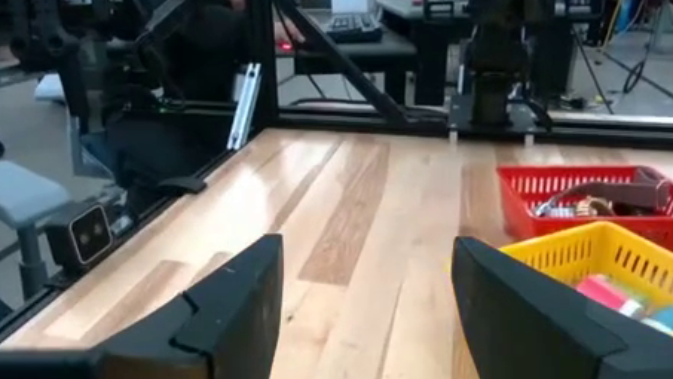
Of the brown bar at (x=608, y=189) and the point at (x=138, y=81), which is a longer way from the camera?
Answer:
point at (x=138, y=81)
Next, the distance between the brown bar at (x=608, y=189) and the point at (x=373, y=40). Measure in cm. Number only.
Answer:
89.0
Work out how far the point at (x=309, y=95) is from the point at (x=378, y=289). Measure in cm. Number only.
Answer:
61.9
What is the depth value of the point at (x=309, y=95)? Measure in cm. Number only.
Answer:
95.5
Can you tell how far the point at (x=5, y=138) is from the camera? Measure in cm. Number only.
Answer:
287.5
